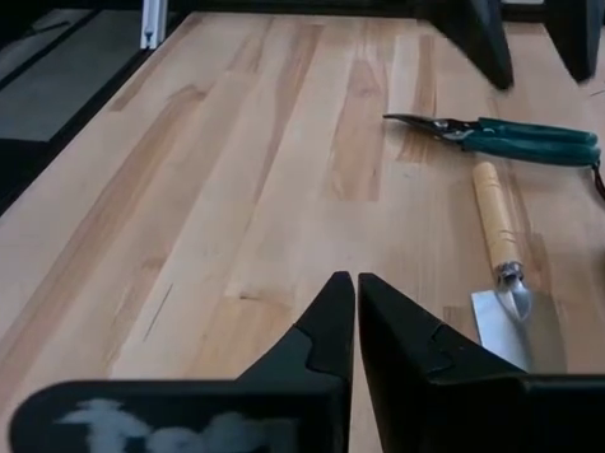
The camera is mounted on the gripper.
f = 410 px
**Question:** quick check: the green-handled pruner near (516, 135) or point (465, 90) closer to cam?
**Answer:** green-handled pruner near (516, 135)

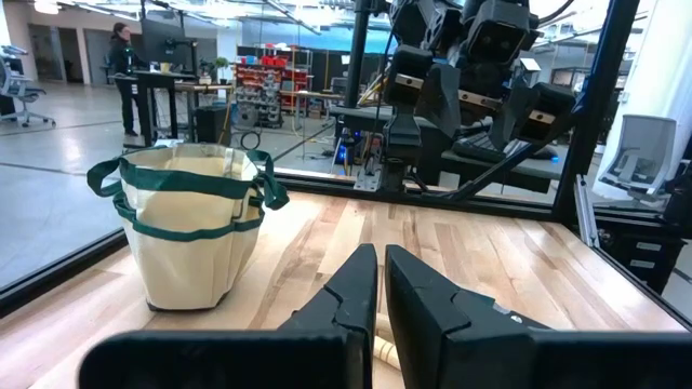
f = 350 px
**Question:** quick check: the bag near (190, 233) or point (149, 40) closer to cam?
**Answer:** bag near (190, 233)

